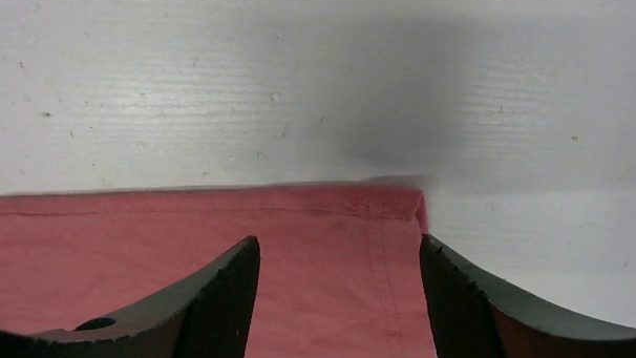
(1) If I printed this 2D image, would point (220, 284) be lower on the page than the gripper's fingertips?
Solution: yes
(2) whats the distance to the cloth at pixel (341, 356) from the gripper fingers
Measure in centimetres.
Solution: 11.0 cm
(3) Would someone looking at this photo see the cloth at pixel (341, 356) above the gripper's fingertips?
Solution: no
